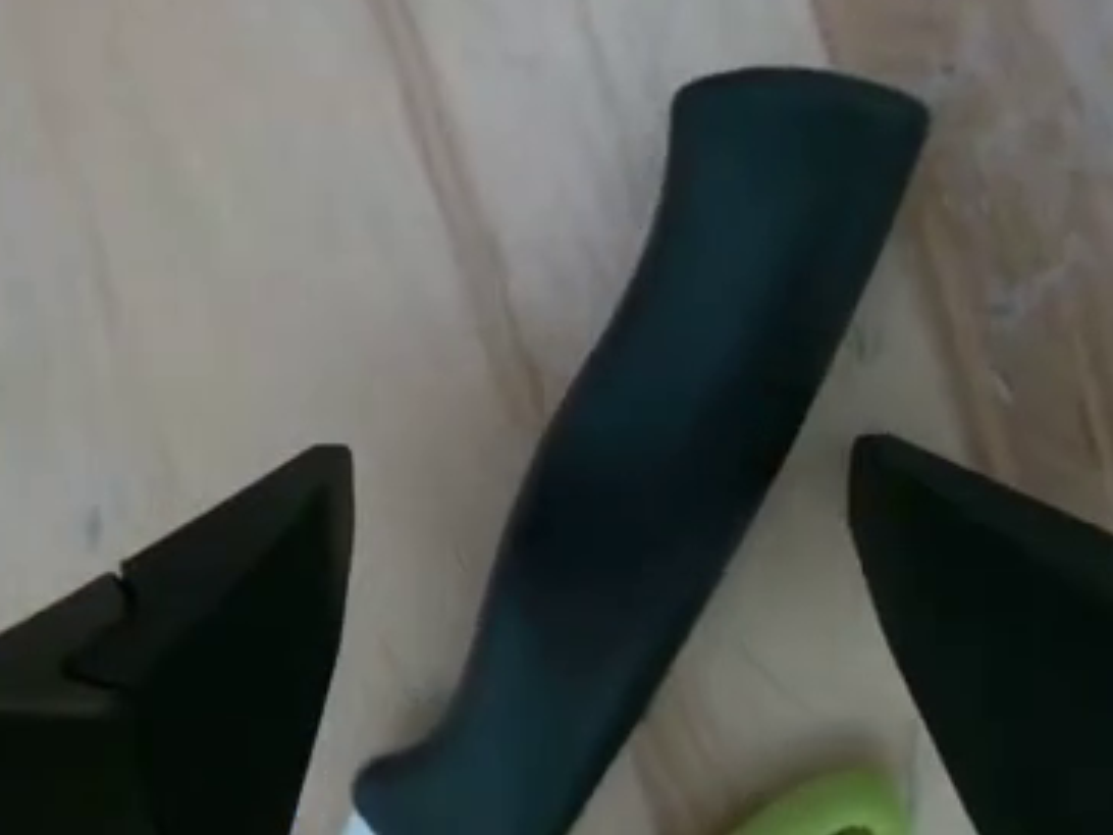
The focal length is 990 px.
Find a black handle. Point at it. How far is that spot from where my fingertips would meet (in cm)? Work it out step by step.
Where the fingertips would meet: at (595, 474), depth ≈ 11.0 cm
Black handle: at (796, 142), depth ≈ 8.3 cm
Forward = object depth - fingertip depth = 8.3 - 11.0 = -2.7 cm
Right of the fingertips ≈ 1.5 cm
Down from the fingertips ≈ -3.2 cm
Total distance = √(forward² + right² + down²) = √((-2.7)² + 1.5² + (-3.2)²) = 4.4 cm
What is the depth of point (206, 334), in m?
0.11
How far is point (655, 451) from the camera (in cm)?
9.0
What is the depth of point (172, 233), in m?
0.11
